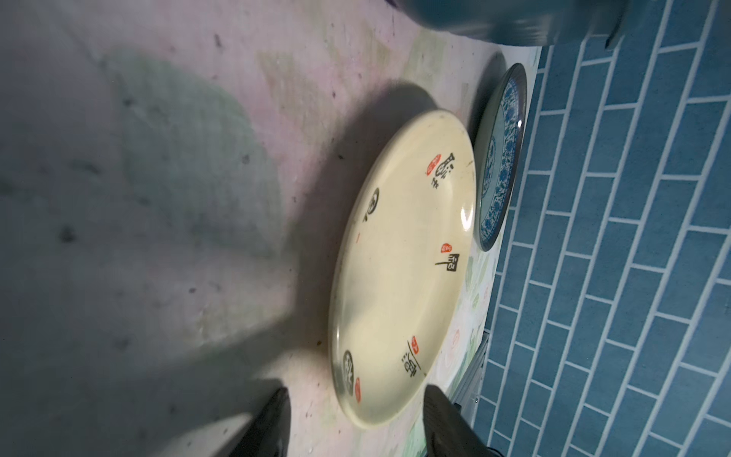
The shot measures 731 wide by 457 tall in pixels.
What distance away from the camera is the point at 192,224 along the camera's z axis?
2.39 inches

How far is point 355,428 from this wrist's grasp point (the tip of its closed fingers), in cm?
7.0

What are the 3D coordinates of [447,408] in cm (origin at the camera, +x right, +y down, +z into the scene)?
(2.8, 4.5, 7.8)

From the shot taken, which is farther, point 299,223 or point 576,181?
point 576,181

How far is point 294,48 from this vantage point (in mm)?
72

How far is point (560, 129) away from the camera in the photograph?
1.437ft

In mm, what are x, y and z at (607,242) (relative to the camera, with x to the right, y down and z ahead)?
(416, -12, 421)

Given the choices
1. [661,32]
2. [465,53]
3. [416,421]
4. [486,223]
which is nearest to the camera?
[465,53]

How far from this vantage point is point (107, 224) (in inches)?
1.95

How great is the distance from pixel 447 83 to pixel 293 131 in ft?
0.400

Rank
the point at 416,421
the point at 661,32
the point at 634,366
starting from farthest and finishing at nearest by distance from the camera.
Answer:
the point at 634,366 > the point at 661,32 > the point at 416,421

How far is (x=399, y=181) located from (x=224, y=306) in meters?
0.092

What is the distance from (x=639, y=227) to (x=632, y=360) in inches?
8.08

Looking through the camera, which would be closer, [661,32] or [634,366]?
[661,32]

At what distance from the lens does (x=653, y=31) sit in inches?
14.24

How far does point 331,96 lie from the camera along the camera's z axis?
85 millimetres

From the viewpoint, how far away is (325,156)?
0.088 meters

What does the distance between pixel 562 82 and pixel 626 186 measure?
0.188 metres

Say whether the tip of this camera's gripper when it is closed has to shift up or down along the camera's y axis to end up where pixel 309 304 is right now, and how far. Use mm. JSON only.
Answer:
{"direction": "up", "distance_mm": 32}

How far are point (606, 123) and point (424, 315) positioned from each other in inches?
18.38

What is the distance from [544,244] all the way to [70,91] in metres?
0.591

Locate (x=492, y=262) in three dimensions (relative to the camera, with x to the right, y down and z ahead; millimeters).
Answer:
(224, 19, 419)

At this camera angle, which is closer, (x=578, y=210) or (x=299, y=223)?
(x=299, y=223)

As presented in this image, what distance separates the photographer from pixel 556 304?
47.9 cm

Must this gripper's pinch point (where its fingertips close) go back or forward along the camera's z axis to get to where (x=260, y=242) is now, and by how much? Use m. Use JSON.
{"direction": "back", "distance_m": 0.018}

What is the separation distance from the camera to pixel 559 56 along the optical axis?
0.425 m

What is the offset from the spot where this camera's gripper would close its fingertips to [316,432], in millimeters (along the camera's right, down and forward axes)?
(-17, 27, 24)
